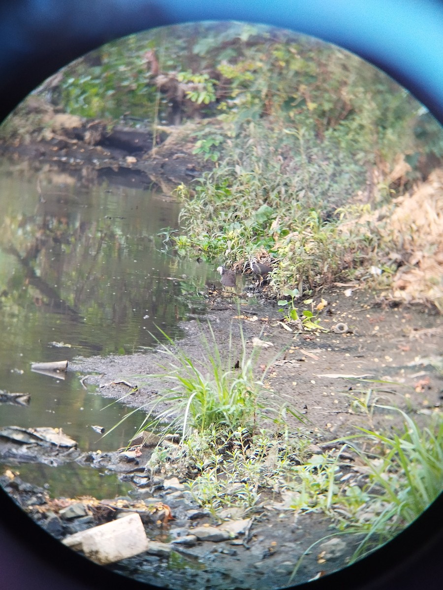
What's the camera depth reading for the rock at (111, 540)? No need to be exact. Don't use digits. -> three hundred seventy-five centimetres
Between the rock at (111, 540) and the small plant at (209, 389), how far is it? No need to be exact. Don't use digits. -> ninety-three centimetres
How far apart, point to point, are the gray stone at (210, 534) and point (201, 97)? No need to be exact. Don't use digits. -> two hundred thirty centimetres
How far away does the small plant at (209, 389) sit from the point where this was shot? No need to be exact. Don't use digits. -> three hundred eighty-seven centimetres
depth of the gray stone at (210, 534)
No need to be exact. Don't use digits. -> three hundred seventy-two centimetres
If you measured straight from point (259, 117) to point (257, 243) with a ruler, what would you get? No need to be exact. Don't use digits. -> sixty-seven centimetres
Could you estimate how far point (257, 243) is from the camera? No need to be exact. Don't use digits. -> three hundred eighty-five centimetres
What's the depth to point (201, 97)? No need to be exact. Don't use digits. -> three hundred eighty-six centimetres
